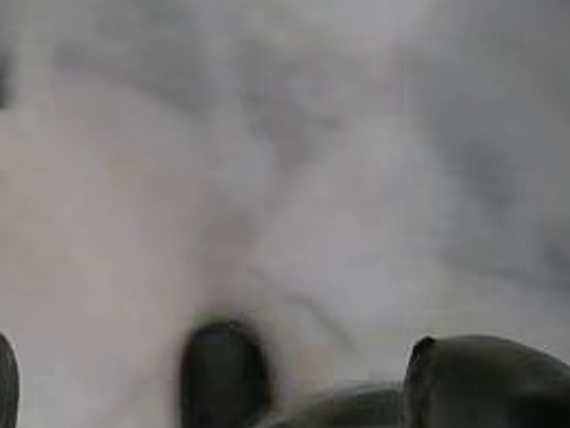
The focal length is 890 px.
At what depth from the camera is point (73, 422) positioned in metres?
0.616

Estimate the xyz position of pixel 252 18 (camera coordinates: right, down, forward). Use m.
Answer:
(-0.025, -0.137, 0.639)

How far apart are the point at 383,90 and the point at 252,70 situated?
0.093 m

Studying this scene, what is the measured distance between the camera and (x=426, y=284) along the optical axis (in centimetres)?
64.9

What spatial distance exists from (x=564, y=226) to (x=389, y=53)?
17.3 centimetres

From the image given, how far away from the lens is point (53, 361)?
2.022ft

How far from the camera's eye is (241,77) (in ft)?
2.090

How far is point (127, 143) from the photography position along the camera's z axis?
626 mm

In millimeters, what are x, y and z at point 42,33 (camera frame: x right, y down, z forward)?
(-172, -128, 620)

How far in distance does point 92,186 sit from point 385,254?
21.3 cm

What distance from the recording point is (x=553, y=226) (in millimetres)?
663

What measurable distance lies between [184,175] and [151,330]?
0.372 feet

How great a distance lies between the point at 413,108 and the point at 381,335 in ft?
0.531

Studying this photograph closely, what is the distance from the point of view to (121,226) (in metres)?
0.624

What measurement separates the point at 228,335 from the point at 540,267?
0.226 metres

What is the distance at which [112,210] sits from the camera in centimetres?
62.4

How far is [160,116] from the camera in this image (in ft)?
2.064

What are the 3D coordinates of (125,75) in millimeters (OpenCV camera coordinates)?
(-114, -98, 627)
